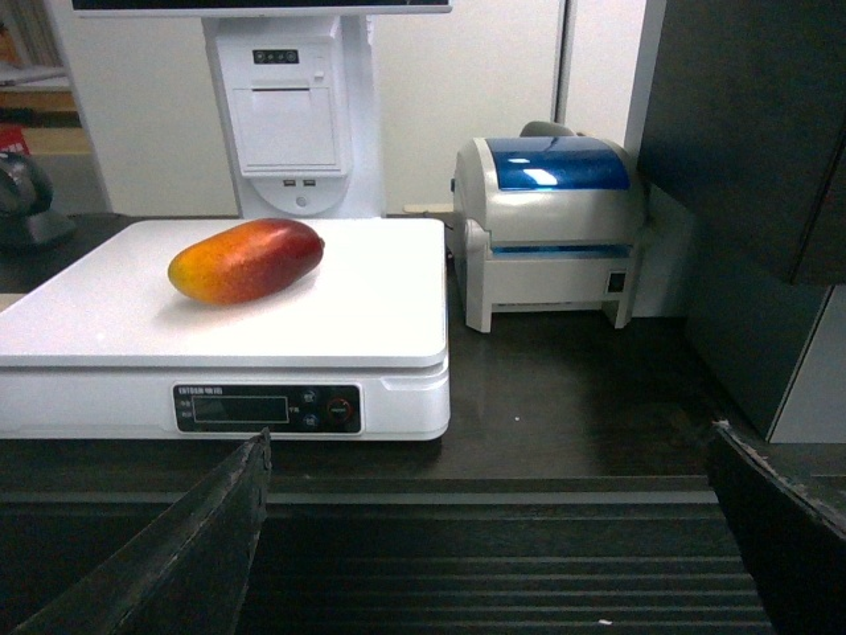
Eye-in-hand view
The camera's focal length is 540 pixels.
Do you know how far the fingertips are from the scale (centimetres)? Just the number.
33.9
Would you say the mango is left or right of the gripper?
left
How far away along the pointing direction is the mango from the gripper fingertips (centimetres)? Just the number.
29.7
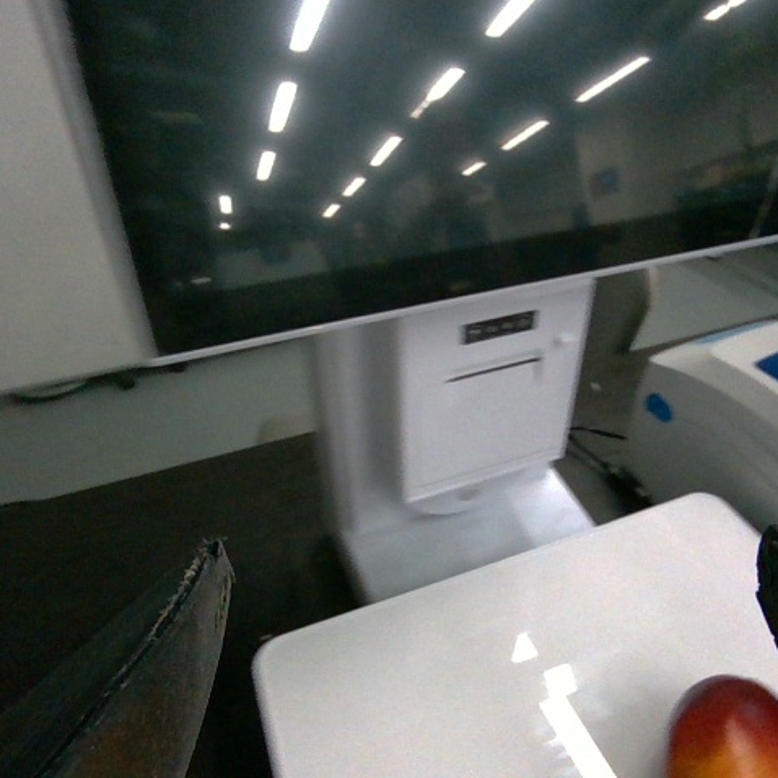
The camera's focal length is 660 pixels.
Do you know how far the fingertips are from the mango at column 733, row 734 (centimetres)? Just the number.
27.7
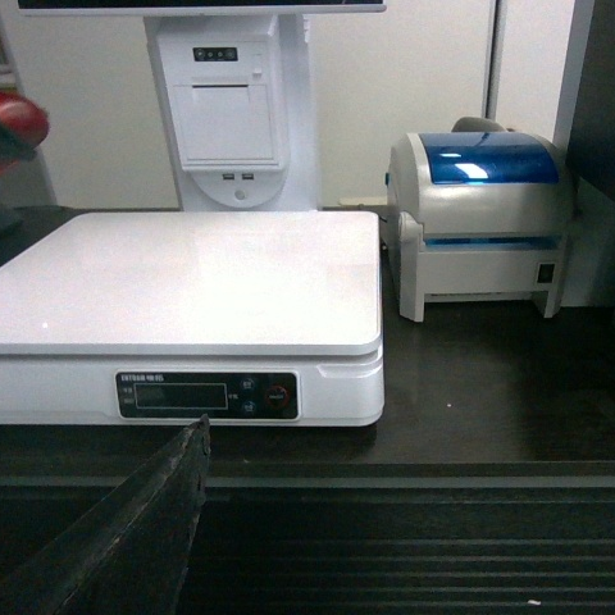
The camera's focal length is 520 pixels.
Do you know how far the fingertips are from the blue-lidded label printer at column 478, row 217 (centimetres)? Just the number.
42.8
